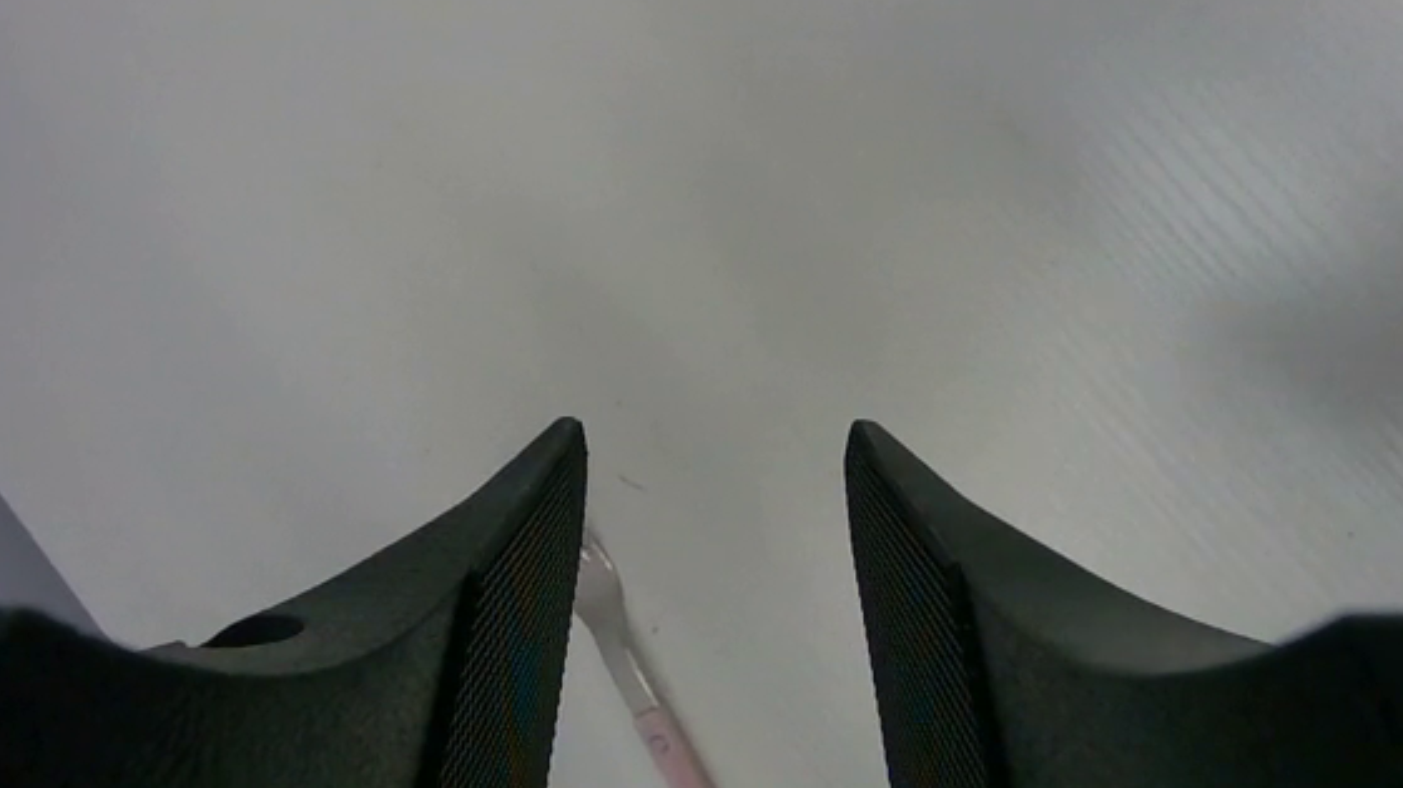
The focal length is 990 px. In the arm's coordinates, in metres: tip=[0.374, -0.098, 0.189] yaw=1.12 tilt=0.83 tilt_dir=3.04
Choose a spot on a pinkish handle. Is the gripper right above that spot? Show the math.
Pinkish handle: pixel (678, 766)
Spot straight below the gripper: (910, 328)
Gap right in the picture: about -0.079 m
Gap up in the picture: about -0.163 m
Picture right, in the arm's axes = (cos(yaw), sin(yaw)) = (cos(1.12), sin(1.12)) = (0.436, 0.900)
Picture up, in the arm's axes = (-sin(yaw), cos(yaw)) = (-0.900, 0.436)
Move = gap right * picture right + gap up * picture up = -0.079 * (0.436, 0.900) + (-0.163) * (-0.900, 0.436) = (0.112, -0.142) m
Target = tip + move = (0.374, -0.098) + (0.112, -0.142) = (0.486, -0.240) m
Length of the move = sqrt(0.112^2 + (-0.142)^2) = 0.181 m
Lined up (within 0.02 m)? 0.181 >= 0.02, so no
